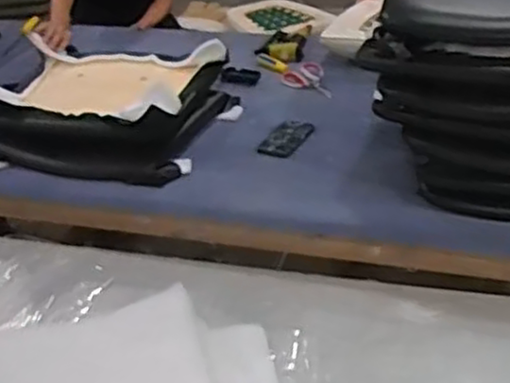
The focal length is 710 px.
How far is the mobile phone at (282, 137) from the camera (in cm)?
166.6
